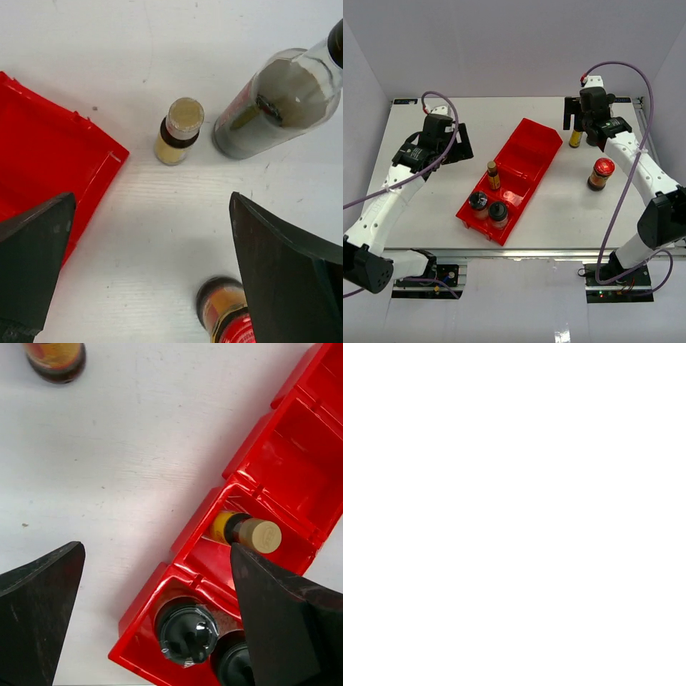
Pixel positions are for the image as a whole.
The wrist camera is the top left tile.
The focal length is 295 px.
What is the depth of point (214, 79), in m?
0.389
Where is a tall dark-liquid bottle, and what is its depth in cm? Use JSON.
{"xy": [276, 103], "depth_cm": 21.0}
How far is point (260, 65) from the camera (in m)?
0.395
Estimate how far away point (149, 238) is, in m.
0.362
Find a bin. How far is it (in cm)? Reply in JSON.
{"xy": [5, 155], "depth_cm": 36.2}
